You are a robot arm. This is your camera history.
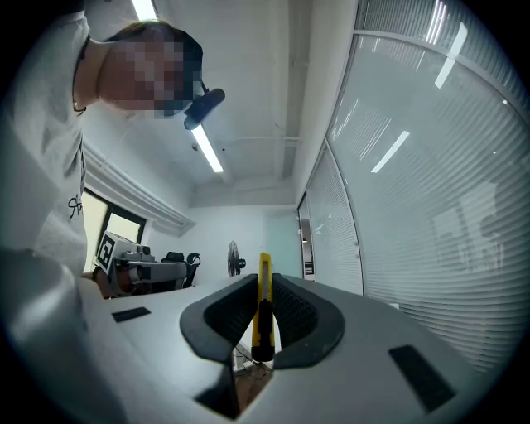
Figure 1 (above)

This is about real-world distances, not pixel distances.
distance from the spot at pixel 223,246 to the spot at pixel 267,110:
10 feet
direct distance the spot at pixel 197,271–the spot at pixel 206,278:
1 foot
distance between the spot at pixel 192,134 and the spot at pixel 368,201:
10 feet
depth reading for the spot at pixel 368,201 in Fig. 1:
2 feet
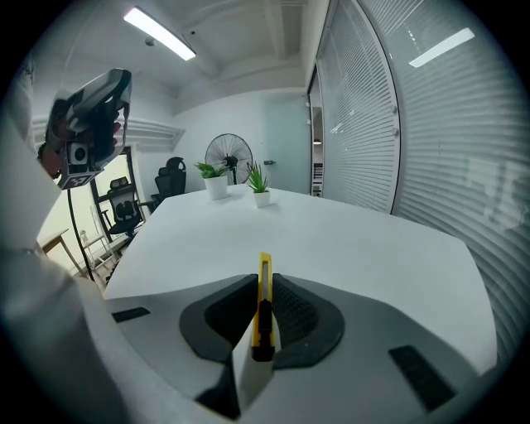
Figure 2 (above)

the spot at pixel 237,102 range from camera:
6 feet
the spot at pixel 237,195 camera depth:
2 feet
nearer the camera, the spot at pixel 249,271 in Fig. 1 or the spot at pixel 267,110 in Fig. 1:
the spot at pixel 267,110 in Fig. 1
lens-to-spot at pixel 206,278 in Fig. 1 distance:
8 feet
